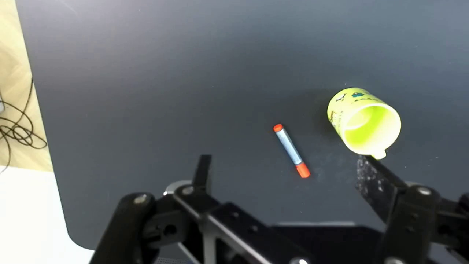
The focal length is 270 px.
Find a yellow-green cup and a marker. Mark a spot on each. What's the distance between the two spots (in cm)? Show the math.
Yellow-green cup: at (365, 120), depth ≈ 48.7 cm
Marker: at (280, 132), depth ≈ 50.8 cm
Difference in the image plane ≈ 15.1 cm
Depth difference = 50.8 − 48.7 = 2.1 cm
Distance = √(difference in the image plane² + depth difference²) = √(15.1² + 2.1²) = 15.2 cm
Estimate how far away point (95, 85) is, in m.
0.505
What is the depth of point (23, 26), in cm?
46.6
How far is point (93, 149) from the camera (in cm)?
56.2
